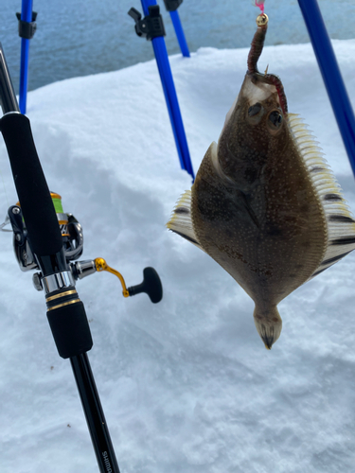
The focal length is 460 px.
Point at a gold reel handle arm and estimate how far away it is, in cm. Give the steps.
Pixel: (107, 268)
Edges: (96, 258), (129, 296)
Span in pixels = √((129 - 96)² + (296 - 258)²) = 50 px
Physical span ≈ 5.0 cm
Depth = focal length · physical span / span in pixels = 460 · 5.0 / 50 = 46.0 cm
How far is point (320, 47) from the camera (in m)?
0.345
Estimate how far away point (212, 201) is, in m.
0.308
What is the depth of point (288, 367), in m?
0.487
